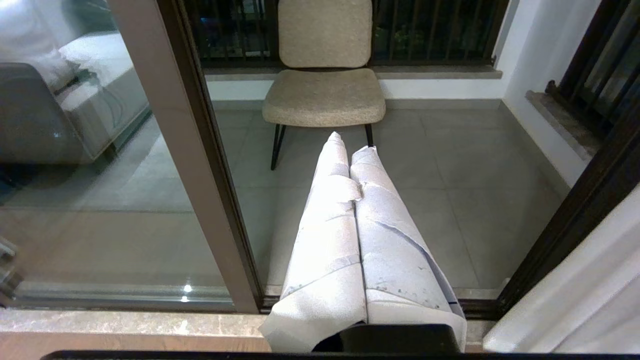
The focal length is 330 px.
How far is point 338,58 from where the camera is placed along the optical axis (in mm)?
1929

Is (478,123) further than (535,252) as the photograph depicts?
Yes

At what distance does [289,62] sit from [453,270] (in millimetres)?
1468

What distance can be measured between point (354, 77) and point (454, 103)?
842 millimetres

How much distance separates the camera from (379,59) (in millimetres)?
2199

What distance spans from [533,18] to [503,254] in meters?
1.448

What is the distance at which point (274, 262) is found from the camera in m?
1.442

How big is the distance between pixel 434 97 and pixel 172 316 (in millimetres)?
2053

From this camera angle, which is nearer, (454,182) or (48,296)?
(48,296)

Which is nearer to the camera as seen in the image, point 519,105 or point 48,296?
point 48,296

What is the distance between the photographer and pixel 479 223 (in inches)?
61.07

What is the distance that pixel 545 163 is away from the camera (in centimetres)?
176.5

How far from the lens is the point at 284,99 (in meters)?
1.660

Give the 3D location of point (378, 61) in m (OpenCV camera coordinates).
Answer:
(0.395, -0.883, 2.197)

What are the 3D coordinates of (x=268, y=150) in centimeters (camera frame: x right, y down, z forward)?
(-32.6, -24.0, 199.3)

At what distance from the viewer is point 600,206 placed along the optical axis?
2.408 ft

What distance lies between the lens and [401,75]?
214.5 centimetres
